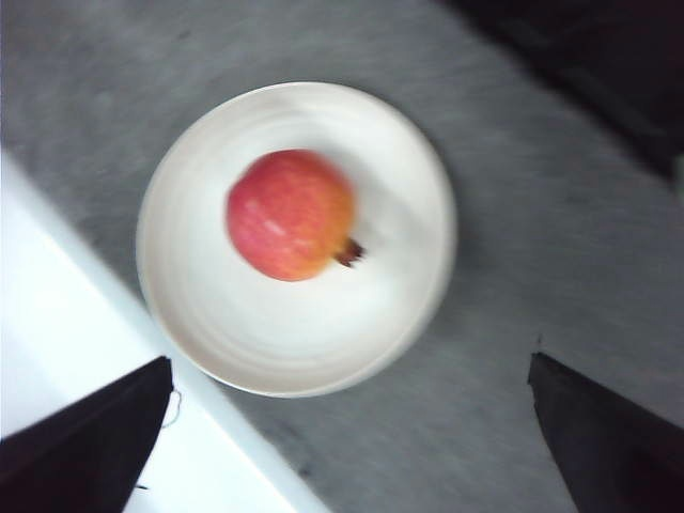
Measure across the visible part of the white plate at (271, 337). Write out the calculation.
True span ≈ 20.2 cm
Opposite edges: (204, 115), (392, 361)
Span in pixels = √((392 − 204)² + (361 − 115)²) = 310 px
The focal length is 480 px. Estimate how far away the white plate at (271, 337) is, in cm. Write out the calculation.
Depth = focal length × true span / span in pixels = 480 × 20.2 / 310 = 31.3 cm
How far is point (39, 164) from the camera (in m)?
0.361
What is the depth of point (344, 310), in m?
0.324
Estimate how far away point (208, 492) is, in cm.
32.9
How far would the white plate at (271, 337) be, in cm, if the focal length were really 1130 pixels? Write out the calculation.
Depth = focal length × true span / span in pixels = 1130 × 20.2 / 310 = 73.6 cm
